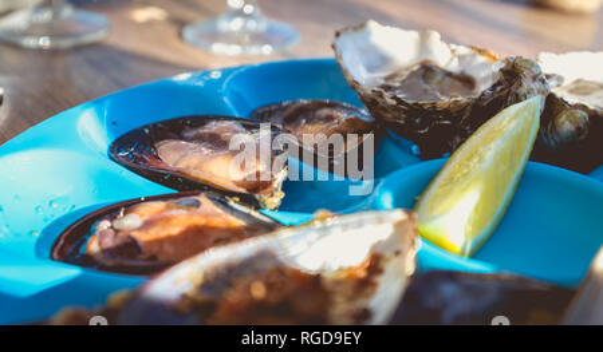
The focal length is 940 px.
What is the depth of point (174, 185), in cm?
29.6
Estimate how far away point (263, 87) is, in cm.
36.5
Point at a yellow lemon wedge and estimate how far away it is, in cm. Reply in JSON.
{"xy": [479, 181], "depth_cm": 26.5}
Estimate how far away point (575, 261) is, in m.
0.26
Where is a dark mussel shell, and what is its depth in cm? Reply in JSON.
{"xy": [142, 267], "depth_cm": 25.1}
